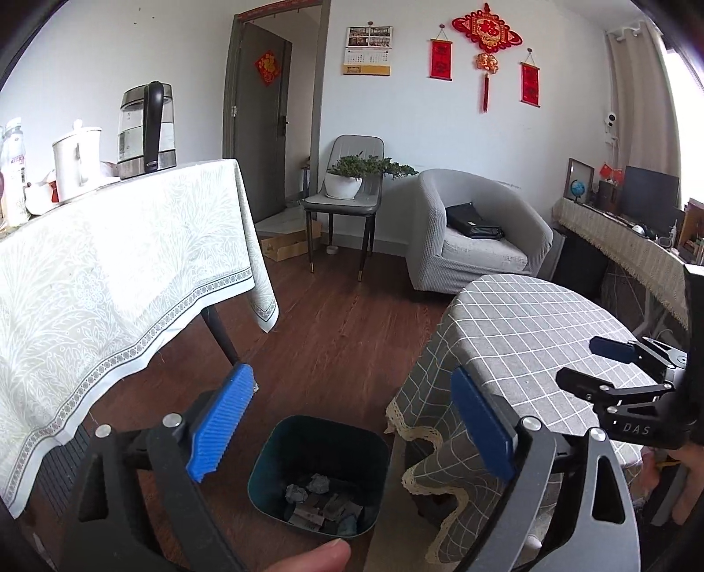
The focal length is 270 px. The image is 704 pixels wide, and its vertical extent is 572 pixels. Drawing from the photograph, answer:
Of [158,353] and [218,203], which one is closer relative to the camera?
[218,203]

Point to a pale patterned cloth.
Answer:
[114, 263]

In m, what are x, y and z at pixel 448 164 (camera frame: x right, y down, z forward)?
(0.637, -0.825, 1.532)

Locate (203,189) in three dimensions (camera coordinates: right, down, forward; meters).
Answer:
(-0.267, -0.186, 0.419)

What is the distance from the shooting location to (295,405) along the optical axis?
32.01 inches

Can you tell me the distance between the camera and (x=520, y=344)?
1.098 ft

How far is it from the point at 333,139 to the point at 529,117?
137.5cm

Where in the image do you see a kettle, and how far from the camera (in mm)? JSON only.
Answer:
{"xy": [145, 127], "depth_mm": 327}

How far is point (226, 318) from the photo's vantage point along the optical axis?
1.18m

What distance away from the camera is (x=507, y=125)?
128.3 cm

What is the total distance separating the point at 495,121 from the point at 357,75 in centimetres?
95.5

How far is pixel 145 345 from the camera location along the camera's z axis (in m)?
0.34

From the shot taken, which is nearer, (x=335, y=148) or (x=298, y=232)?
(x=335, y=148)

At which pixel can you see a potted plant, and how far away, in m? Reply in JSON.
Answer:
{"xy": [352, 181], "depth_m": 1.433}

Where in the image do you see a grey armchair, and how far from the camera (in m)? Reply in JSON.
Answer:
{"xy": [480, 253], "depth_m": 1.150}

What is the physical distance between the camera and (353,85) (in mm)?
1421

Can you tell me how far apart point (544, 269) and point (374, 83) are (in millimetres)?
1698

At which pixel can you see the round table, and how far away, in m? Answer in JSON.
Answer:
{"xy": [550, 326], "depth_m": 0.377}

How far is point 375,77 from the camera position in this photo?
4.462ft

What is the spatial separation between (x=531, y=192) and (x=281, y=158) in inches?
94.30

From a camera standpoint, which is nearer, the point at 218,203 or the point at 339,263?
the point at 218,203

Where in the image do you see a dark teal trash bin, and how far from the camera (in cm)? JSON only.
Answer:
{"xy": [264, 466], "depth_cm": 41.0}

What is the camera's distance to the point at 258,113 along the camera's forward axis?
201.9 cm
